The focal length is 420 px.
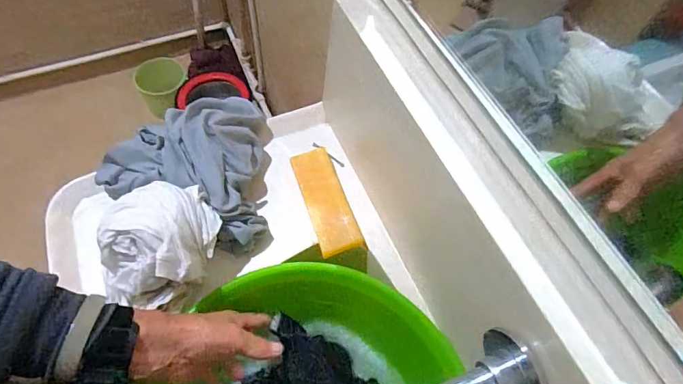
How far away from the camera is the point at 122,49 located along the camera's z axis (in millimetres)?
1668

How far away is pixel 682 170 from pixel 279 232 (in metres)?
0.523

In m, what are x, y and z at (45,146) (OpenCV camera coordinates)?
(-1.114, -0.170, 1.553)

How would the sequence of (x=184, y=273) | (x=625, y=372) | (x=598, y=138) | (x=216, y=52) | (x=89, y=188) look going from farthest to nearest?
(x=216, y=52) > (x=598, y=138) > (x=89, y=188) > (x=184, y=273) > (x=625, y=372)

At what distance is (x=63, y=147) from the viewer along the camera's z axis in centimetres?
157.6

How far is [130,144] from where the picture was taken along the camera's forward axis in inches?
20.55

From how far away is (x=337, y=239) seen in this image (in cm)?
53.8

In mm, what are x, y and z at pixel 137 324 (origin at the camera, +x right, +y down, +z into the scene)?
(-183, 119, 370)

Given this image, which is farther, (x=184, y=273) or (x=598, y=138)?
(x=598, y=138)

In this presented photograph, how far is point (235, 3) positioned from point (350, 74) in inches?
46.69

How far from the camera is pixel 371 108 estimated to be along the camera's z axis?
0.635 meters

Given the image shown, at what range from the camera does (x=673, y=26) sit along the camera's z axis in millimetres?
1439

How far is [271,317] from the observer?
1.791 ft

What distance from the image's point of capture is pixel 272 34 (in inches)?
66.57

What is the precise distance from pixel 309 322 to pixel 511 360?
300 mm

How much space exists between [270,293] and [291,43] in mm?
1344

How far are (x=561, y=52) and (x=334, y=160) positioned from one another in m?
0.380

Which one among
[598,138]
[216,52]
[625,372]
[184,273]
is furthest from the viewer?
[216,52]

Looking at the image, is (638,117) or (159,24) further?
(159,24)

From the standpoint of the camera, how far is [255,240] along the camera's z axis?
0.533 meters

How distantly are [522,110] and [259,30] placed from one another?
4.331 feet

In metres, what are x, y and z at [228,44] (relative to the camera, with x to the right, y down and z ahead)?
(-0.475, -0.615, 1.768)

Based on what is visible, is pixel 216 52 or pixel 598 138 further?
pixel 216 52
